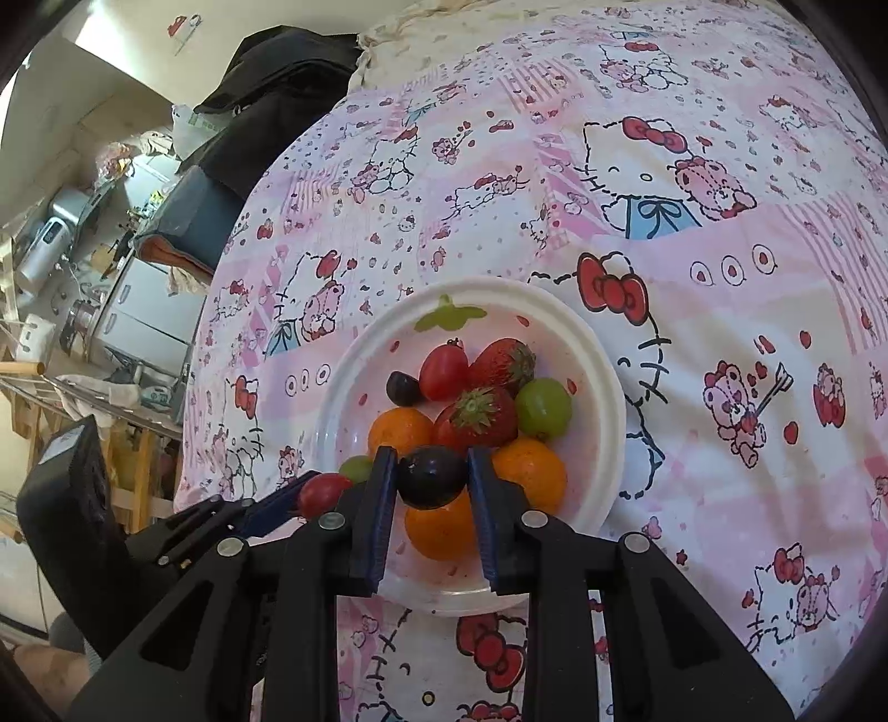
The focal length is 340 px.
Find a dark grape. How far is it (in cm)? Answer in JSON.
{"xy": [432, 476], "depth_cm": 11.0}
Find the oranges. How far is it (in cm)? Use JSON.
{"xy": [439, 531], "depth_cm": 15.3}
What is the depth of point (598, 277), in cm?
16.3
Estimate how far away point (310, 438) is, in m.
0.255
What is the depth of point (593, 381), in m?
0.155
